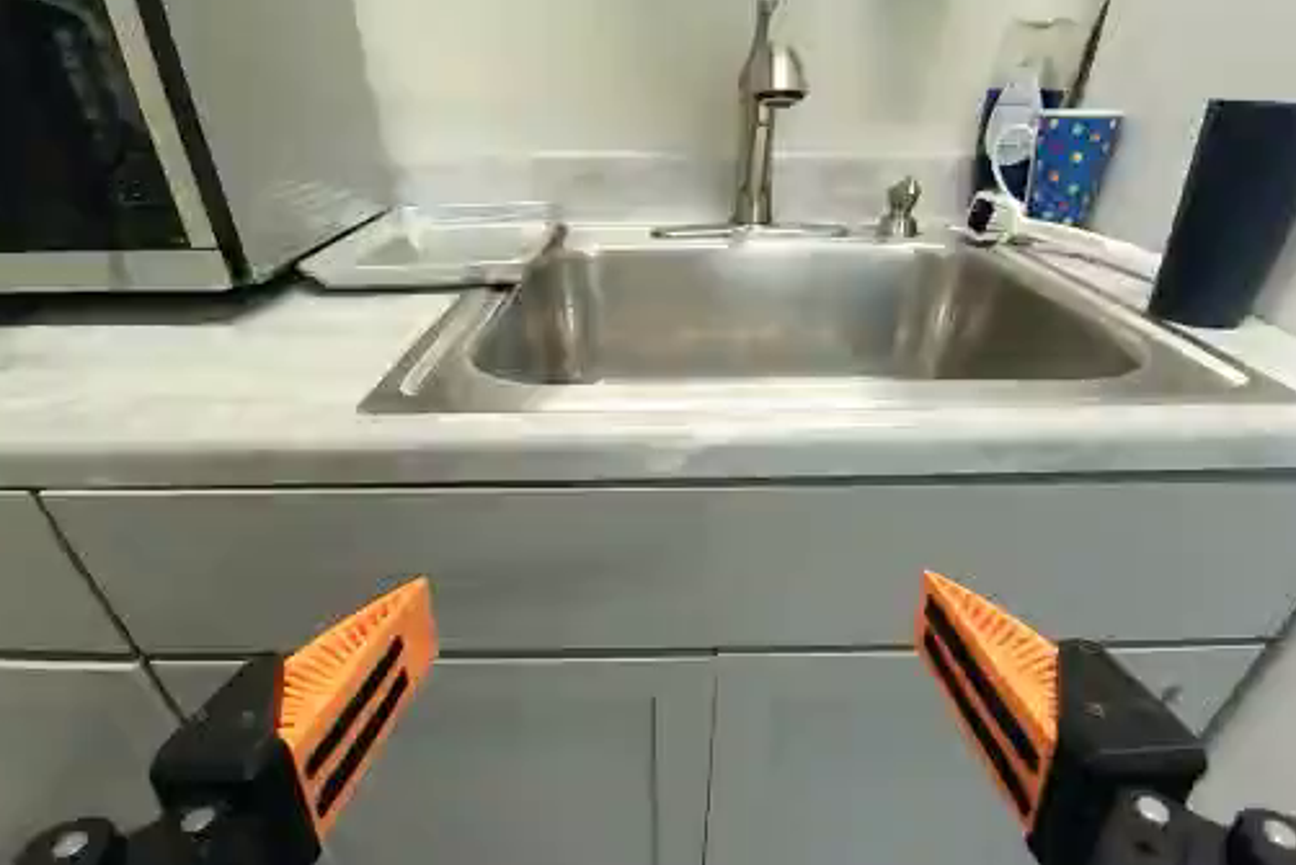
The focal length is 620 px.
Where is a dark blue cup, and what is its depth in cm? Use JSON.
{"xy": [1245, 210], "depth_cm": 46.8}
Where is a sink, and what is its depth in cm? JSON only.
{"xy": [804, 316], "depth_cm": 80.9}
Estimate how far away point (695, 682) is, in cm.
47.6
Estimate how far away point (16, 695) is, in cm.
45.6
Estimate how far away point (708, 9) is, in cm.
77.5
